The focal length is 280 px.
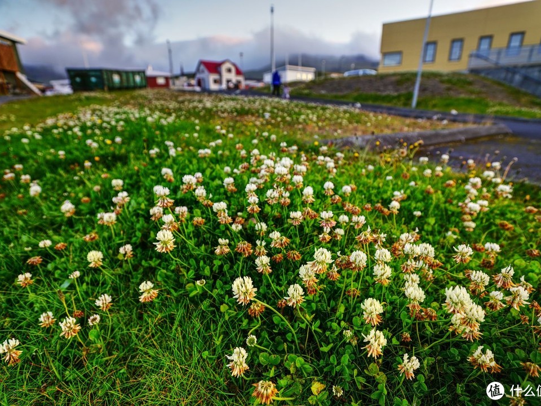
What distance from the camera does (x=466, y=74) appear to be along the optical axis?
93.4 feet

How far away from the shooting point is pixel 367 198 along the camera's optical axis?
320 centimetres

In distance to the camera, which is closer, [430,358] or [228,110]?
[430,358]

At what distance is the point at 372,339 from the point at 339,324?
45 cm

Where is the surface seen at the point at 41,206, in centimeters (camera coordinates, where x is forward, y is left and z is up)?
(342, 275, -4)

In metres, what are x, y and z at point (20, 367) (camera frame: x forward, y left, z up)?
(1.80, 1.57, -1.04)

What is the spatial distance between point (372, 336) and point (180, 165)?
2.99 metres

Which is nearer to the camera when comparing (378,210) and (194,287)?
(194,287)

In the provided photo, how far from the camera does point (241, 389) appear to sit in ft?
5.49

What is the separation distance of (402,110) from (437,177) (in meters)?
13.7

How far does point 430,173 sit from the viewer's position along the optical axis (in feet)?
11.7

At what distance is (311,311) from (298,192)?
1.25 meters

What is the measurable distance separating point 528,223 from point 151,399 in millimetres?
4023

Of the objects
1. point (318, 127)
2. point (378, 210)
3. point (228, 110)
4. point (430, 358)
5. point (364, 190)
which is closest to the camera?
point (430, 358)

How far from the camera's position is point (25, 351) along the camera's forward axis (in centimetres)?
185

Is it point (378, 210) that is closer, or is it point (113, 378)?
point (113, 378)

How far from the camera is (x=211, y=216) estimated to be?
101 inches

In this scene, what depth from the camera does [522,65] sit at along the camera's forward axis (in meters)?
27.2

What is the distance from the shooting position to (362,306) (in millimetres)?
1491

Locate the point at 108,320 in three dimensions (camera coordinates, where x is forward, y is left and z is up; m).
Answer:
(2.07, 1.18, -0.86)

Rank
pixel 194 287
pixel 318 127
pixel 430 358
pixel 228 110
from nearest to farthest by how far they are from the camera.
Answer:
1. pixel 430 358
2. pixel 194 287
3. pixel 318 127
4. pixel 228 110

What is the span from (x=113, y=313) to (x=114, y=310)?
40 mm

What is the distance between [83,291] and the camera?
225 centimetres
